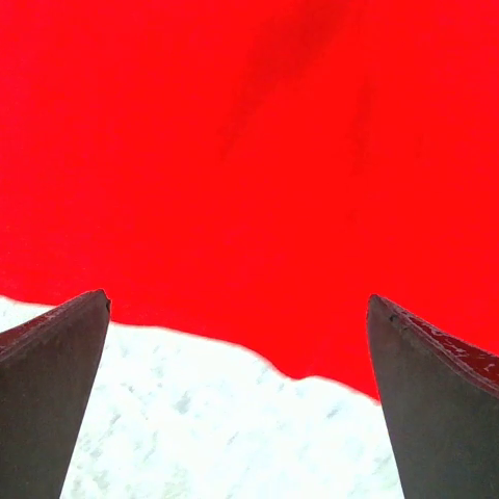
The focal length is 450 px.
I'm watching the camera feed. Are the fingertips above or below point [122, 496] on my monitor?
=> above
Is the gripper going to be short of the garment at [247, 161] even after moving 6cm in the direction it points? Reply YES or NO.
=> YES
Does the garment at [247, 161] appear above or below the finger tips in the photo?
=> above
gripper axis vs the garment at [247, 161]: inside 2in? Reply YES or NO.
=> YES
